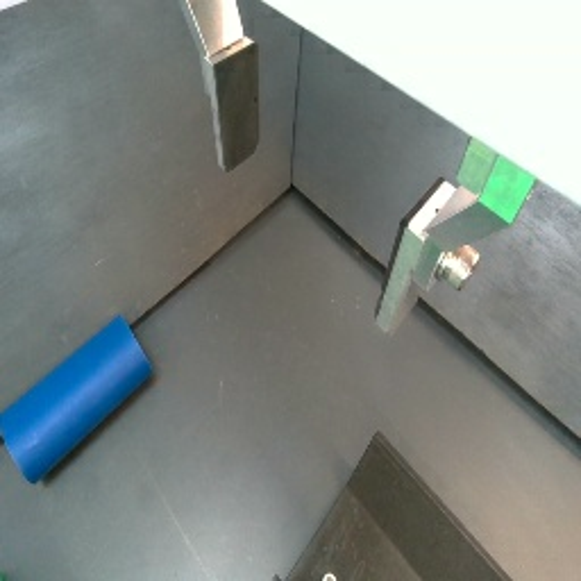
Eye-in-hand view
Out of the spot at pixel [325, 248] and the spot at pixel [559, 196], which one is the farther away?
spot at pixel [325, 248]
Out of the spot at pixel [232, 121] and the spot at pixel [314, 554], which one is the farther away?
spot at pixel [314, 554]
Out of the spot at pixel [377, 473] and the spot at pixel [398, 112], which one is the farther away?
spot at pixel [398, 112]
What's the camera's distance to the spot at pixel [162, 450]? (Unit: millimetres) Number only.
279
